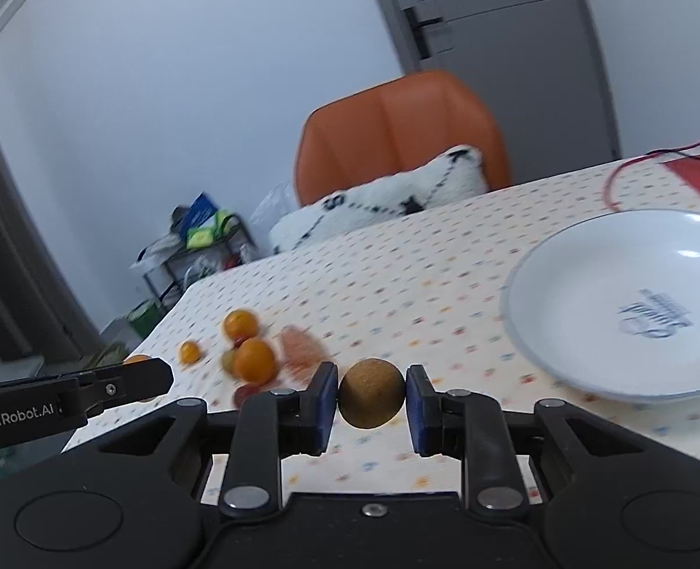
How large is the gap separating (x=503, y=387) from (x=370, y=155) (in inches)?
31.93

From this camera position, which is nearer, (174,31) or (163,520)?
(163,520)

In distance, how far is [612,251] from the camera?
0.999 feet

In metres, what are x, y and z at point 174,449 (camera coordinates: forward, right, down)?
(0.071, -0.032, 0.030)

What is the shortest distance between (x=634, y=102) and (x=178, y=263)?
236.0 centimetres

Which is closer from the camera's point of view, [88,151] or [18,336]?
[88,151]

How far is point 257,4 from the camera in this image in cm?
162.9

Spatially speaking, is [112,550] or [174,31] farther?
[174,31]

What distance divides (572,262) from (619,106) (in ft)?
5.622

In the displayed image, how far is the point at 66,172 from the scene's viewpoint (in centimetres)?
222.7

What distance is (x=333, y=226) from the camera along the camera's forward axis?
88.9 cm

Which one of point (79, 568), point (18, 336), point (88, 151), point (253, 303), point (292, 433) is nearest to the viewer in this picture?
point (79, 568)

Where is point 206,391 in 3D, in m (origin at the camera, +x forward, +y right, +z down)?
(0.395, -0.139, 0.104)

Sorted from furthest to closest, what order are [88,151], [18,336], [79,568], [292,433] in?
[18,336] > [88,151] > [292,433] > [79,568]

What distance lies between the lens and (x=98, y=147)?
2.113 m

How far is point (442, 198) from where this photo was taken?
0.867m

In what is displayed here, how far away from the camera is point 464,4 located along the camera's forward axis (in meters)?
1.490

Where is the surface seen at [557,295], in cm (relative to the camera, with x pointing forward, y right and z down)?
(30.1, 15.6, 0.9)

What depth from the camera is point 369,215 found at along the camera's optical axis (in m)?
0.885

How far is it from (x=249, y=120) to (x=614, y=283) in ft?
6.365

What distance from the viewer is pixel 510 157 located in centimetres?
180.4

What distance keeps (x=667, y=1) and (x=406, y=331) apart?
1280 millimetres

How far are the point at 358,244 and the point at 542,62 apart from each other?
1.562m
